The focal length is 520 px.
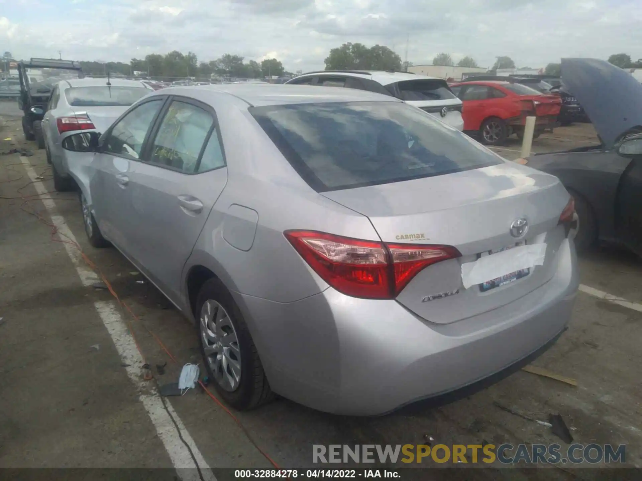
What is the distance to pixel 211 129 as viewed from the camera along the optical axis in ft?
9.53

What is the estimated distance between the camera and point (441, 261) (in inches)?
80.7

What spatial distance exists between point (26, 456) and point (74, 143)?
2.86m

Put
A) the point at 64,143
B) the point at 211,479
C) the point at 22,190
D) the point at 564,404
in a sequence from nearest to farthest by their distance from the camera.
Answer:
the point at 211,479
the point at 564,404
the point at 64,143
the point at 22,190

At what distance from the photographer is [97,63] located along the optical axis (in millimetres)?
22719

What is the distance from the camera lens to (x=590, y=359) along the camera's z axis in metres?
3.34

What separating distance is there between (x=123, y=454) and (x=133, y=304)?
1788mm

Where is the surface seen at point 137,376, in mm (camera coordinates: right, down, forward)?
(-1123, 838, 3180)

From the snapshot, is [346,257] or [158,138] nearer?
[346,257]

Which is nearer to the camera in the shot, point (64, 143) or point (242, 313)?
point (242, 313)

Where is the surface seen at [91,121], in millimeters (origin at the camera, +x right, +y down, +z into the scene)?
(-3166, -1647, 7160)

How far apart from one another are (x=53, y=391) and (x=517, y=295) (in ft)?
8.59

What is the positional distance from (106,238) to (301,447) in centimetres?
298

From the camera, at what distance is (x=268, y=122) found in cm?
271

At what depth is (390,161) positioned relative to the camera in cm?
263

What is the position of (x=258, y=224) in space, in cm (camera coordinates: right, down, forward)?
(-28, -7, 229)

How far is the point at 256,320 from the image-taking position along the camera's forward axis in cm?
234

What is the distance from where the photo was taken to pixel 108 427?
2.72 meters

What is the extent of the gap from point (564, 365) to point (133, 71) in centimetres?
3870

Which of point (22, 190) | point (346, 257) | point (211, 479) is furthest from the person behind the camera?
point (22, 190)

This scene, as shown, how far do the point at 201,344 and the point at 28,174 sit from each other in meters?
8.27

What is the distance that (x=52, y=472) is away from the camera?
8.00ft

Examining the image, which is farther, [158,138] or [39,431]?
[158,138]
